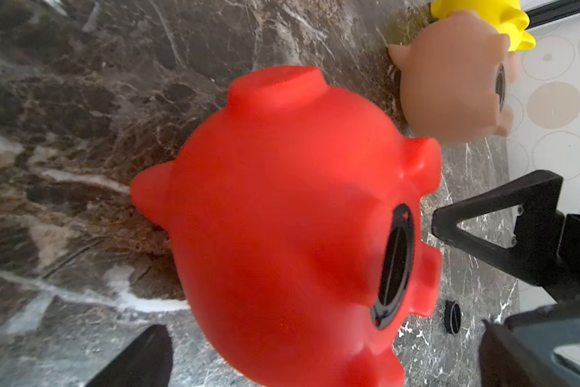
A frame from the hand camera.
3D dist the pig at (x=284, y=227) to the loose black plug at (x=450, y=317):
365mm
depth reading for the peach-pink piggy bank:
297mm
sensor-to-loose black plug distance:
386mm
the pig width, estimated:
123mm
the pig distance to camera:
97mm
